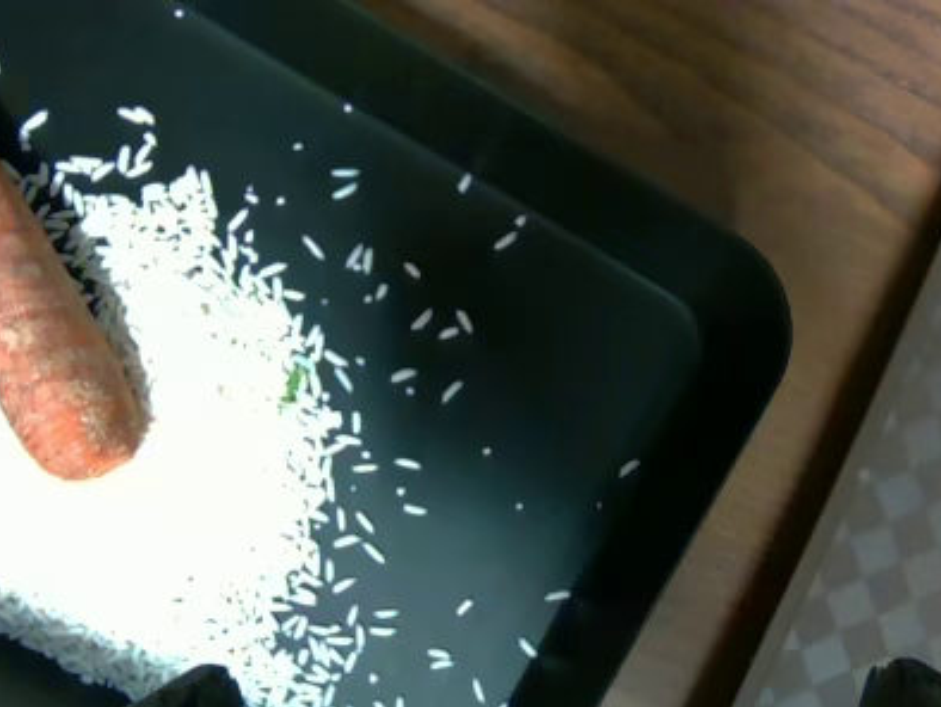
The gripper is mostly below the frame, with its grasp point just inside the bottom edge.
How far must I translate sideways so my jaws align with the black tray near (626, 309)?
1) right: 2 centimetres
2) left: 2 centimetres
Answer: 1
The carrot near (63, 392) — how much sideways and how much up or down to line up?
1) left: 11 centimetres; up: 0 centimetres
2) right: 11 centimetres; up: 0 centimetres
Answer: 1
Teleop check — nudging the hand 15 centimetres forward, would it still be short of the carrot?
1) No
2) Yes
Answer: 1
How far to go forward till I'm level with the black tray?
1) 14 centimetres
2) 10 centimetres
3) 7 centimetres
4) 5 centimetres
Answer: 1
